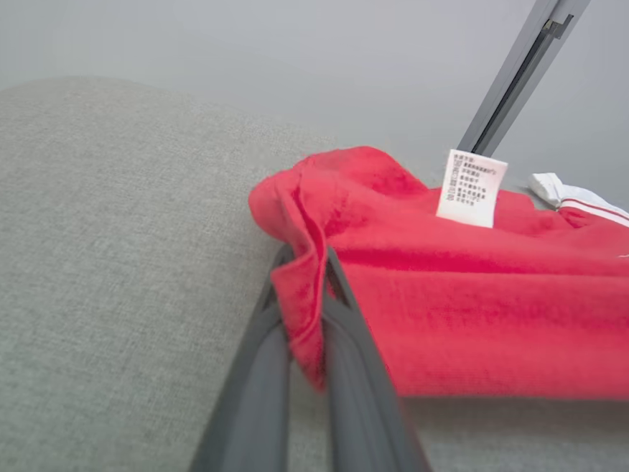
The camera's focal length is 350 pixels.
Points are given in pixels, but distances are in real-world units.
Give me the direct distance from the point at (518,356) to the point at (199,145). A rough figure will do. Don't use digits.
Two hundred fifty-five millimetres
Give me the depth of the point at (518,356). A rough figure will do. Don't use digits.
One hundred forty-four millimetres
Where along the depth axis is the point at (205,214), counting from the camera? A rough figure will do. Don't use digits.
Two hundred twenty millimetres
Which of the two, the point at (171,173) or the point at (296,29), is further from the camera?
The point at (296,29)
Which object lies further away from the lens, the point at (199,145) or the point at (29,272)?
The point at (199,145)
